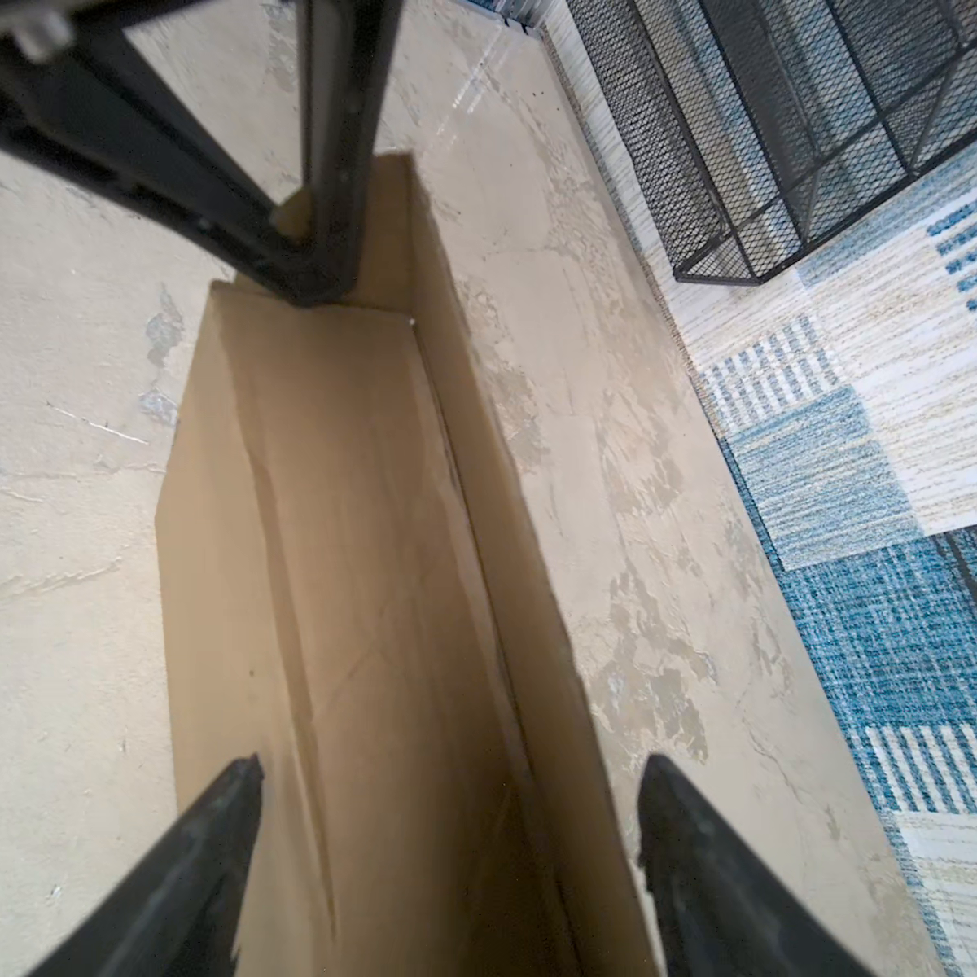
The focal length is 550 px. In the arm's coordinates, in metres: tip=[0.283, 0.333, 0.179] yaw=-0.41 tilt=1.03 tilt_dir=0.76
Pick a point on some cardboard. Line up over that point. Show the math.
Cardboard: at (482, 832)
Going straight down, the gripper lands at: (437, 795)
Error right in the image ~ 0.008 m
Error up in the image ~ -0.005 m
Image right, in the arm's axes = (cos(yaw), sin(yaw)) = (cos(-0.41), sin(-0.41)) = (0.917, -0.399)
Image up, in the arm's axes = (-sin(yaw), cos(yaw)) = (0.399, 0.917)
Move = error right * image right + error up * image up = 0.008 * (0.917, -0.399) + (-0.005) * (0.399, 0.917) = (0.005, -0.008) m
Target = tip + move = (0.283, 0.333) + (0.005, -0.008) = (0.288, 0.325) m
Distance to move = sqrt(0.005**2 + (-0.008)**2) = 0.009 m
Already lined up (within 0.02 m)? 0.009 < 0.02, so yes
